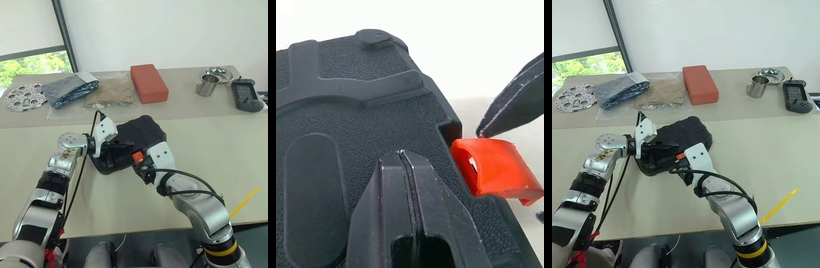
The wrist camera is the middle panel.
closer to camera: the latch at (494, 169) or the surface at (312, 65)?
latch at (494, 169)
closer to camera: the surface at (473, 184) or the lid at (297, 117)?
surface at (473, 184)
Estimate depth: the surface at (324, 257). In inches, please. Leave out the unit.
3.2
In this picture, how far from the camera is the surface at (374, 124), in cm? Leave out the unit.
12.4
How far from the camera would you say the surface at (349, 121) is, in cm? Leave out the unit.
12.5
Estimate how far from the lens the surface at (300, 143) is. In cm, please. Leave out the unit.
11.6
